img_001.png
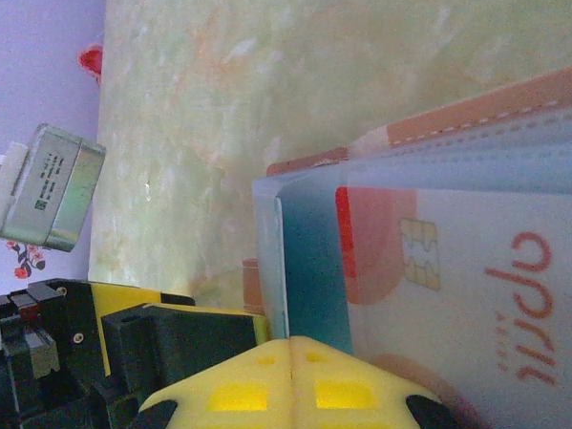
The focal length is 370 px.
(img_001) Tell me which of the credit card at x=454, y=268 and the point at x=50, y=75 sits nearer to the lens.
The credit card at x=454, y=268
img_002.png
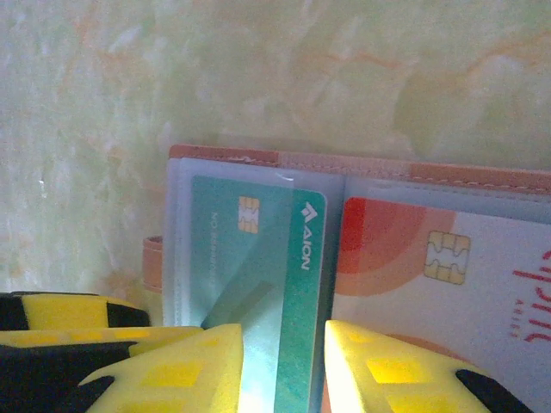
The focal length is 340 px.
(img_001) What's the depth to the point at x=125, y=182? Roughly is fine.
34 cm
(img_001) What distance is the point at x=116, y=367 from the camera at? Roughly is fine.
11 cm
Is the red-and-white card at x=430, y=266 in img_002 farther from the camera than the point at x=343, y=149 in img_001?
No
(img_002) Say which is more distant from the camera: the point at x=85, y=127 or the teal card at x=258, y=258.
The point at x=85, y=127
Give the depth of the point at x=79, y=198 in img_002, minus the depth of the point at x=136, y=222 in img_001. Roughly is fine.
-10 cm
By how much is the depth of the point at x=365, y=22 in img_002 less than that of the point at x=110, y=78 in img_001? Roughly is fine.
29 cm
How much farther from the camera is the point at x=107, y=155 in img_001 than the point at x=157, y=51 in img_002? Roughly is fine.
24 cm
